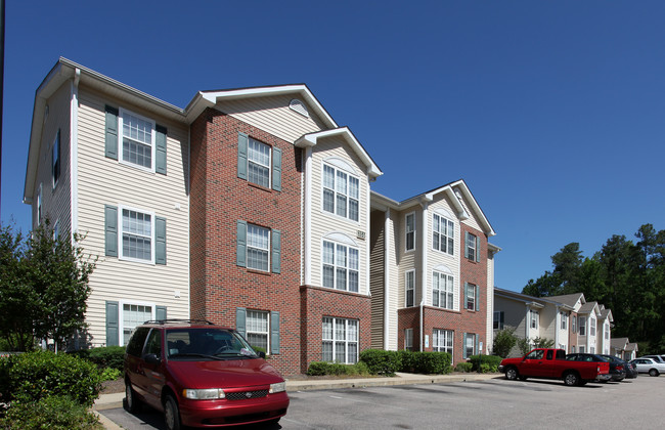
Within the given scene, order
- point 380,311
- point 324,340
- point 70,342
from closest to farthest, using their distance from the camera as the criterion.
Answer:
point 70,342, point 324,340, point 380,311

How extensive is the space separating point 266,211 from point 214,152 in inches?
120

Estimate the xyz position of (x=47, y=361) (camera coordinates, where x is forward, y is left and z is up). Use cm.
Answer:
(846, 472, -243)

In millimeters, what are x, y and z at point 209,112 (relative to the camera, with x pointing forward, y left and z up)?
(17844, 4303, 3588)

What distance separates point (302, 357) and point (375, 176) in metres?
9.27

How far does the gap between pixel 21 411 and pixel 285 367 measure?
40.0 feet

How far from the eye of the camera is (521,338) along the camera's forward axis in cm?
4191

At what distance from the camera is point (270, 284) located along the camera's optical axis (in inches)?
747

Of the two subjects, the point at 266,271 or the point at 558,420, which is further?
the point at 266,271

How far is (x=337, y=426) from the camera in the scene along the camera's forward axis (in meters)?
9.21

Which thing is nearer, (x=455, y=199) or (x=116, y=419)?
(x=116, y=419)

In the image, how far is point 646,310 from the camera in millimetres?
75188

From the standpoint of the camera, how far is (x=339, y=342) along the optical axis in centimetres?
2127

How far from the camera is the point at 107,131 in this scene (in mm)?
16156

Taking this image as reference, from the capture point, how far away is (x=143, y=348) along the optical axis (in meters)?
9.73

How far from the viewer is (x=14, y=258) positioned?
13.3 m

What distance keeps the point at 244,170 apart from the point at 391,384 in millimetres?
9510

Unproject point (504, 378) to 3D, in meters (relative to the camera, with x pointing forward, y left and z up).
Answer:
(25.47, -8.59, -8.13)

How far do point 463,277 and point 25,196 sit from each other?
24045 millimetres

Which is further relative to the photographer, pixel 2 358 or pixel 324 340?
pixel 324 340

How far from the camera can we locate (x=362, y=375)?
2059cm

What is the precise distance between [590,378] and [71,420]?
69.7 ft

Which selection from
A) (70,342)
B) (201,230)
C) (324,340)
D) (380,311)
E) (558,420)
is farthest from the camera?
(380,311)
